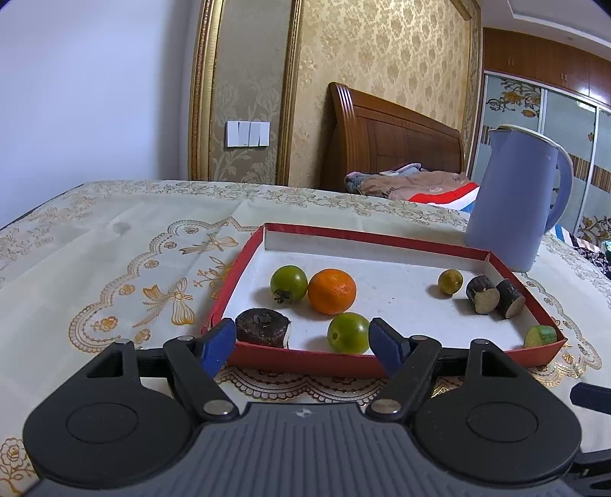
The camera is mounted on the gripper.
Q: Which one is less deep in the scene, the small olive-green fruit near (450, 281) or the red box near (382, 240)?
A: small olive-green fruit
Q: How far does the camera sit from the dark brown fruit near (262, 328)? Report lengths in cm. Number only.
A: 19.6
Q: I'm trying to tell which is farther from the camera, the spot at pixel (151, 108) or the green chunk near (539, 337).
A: spot at pixel (151, 108)
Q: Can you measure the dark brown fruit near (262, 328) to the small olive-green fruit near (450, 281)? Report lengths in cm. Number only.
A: 21.1
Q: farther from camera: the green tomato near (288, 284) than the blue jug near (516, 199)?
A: Nope
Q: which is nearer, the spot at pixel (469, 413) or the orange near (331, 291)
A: spot at pixel (469, 413)
